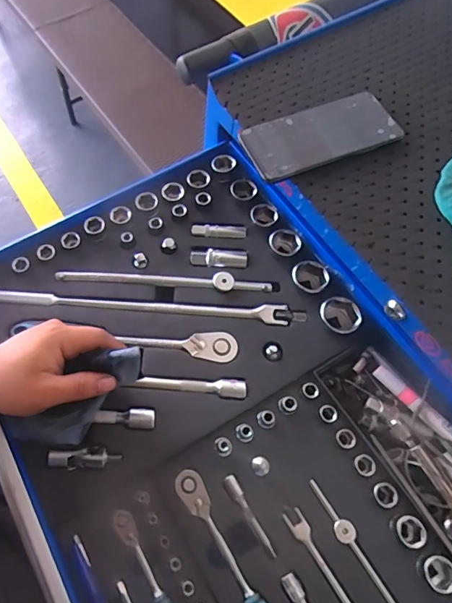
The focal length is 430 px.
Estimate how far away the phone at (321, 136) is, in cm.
46.3
